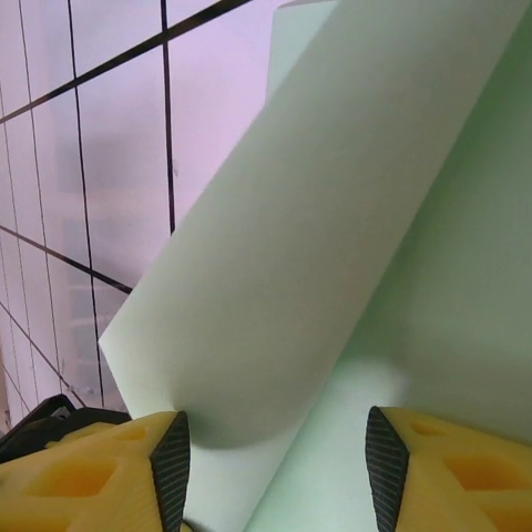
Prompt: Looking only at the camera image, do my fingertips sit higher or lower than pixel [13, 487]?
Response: higher

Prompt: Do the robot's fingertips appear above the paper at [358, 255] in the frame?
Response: no

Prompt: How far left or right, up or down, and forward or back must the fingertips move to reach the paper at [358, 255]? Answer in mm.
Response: right 16 mm, up 36 mm, forward 12 mm

